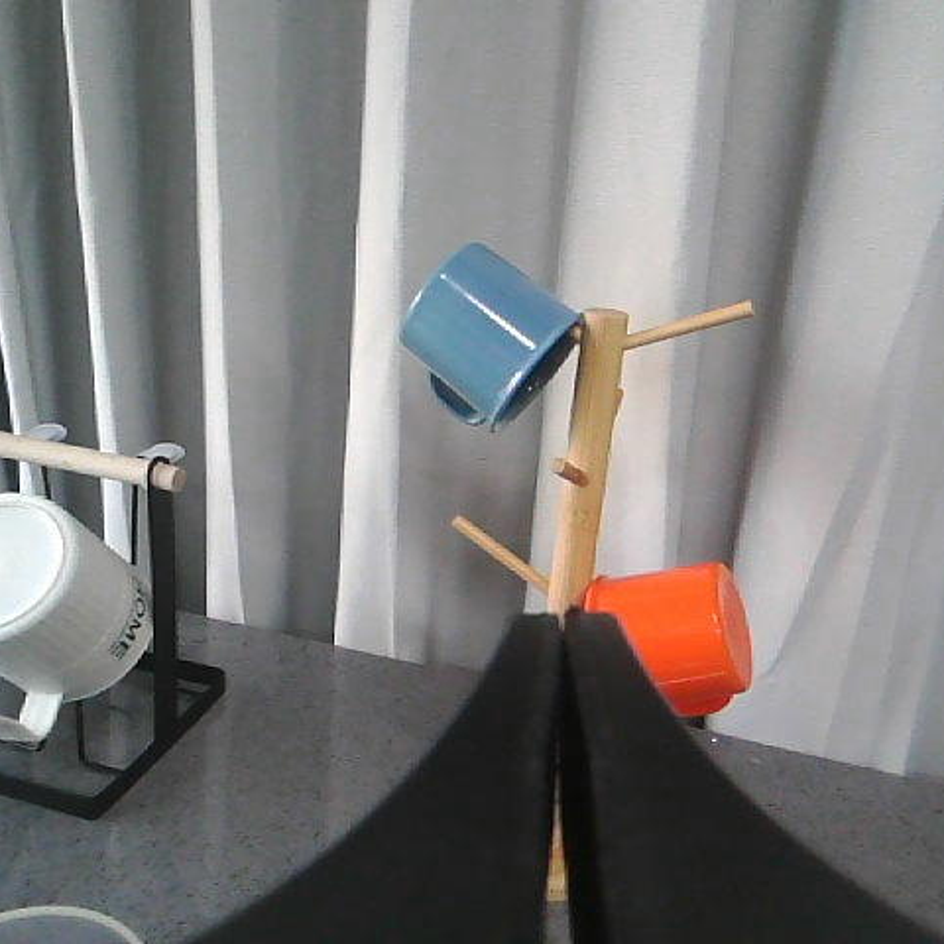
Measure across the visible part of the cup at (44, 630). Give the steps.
Actual span ≈ 12.2 cm
Endpoints: (44, 500), (44, 738)
Span in pixels = 738 - 500 = 238 px
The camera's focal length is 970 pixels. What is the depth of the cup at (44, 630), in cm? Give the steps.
Distance from the camera = focal length * actual span / span in pixels = 970 * 12.2 / 238 = 49.7 cm
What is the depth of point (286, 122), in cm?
62.3
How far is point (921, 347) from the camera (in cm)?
52.7
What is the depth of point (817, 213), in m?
0.530
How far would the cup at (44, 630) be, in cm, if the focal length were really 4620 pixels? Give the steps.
Distance from the camera = focal length * actual span / span in pixels = 4620 * 12.2 / 238 = 236.8 cm
